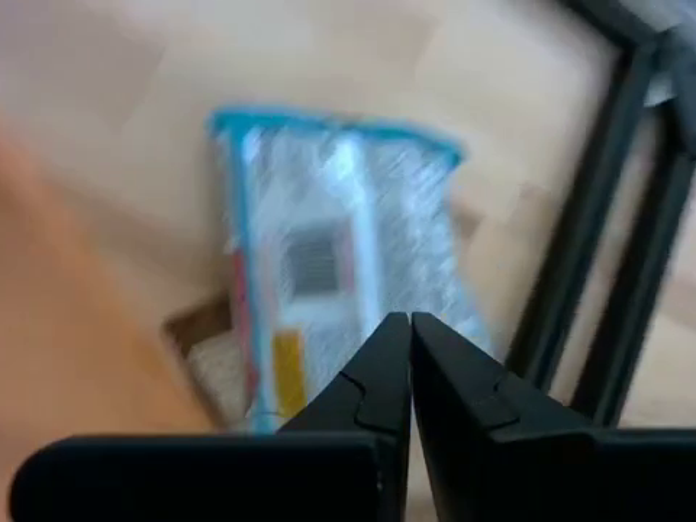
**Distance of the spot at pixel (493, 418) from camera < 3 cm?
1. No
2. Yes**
1

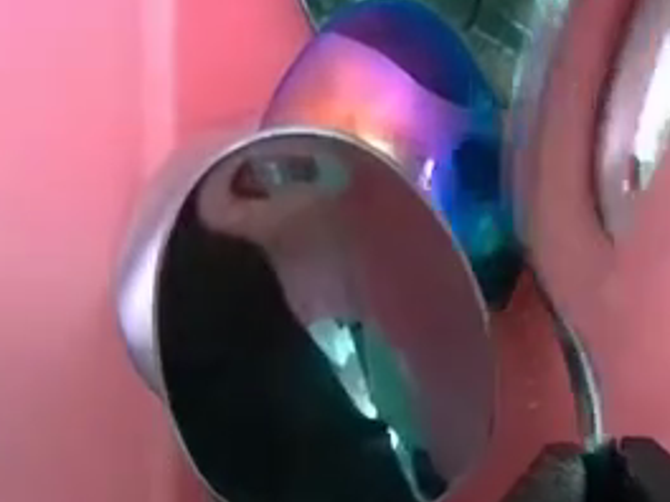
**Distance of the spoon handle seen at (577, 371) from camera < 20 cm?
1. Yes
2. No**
1

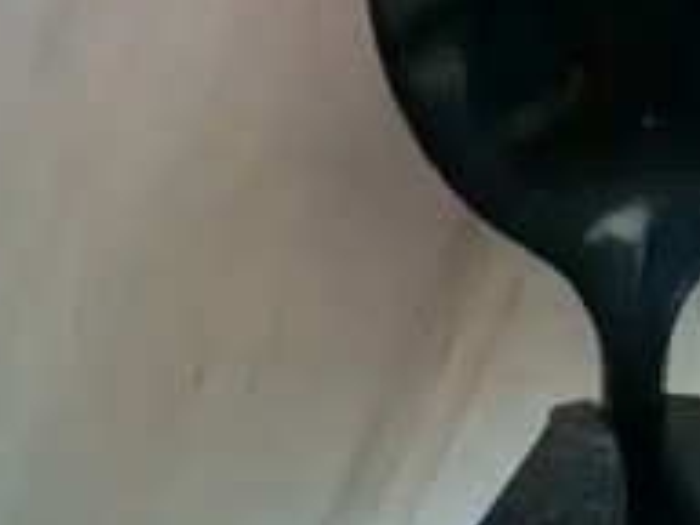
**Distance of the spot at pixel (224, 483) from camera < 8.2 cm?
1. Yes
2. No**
2

